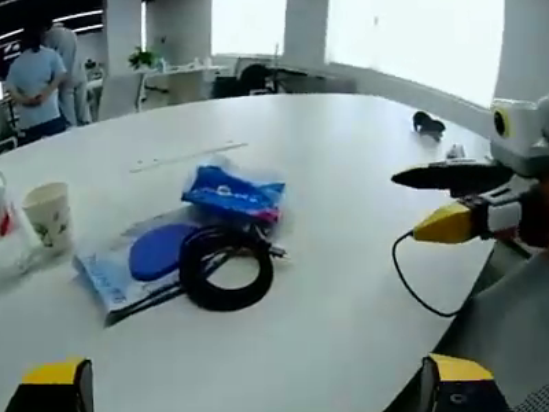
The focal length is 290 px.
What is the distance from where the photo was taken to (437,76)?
2027mm

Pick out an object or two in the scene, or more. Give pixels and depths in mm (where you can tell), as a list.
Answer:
- paper cup [48, 216]: 283 mm
- crinkled blue snack packet [235, 191]: 413 mm
- flat blue pouch [135, 267]: 296 mm
- coiled black cable [225, 269]

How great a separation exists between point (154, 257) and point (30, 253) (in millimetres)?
196

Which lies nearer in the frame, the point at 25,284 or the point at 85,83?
the point at 25,284

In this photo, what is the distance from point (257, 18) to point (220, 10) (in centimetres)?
94.5

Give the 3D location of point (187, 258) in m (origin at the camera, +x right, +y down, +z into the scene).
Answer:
(-0.095, 0.057, 0.305)

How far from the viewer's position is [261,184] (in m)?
0.418

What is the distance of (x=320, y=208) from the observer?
18.19 inches

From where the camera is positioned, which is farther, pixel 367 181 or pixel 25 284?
pixel 367 181

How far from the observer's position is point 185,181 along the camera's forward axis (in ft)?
1.679

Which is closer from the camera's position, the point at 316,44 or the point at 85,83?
the point at 85,83

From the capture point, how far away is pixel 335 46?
271.9cm

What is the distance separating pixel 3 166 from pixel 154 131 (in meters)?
0.518

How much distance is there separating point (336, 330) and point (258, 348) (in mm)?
80

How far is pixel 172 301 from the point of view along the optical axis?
0.900ft

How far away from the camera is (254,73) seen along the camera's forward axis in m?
2.660

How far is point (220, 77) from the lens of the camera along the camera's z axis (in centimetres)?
283.8

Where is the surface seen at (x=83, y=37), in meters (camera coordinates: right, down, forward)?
(-3.705, -3.592, 4.206)
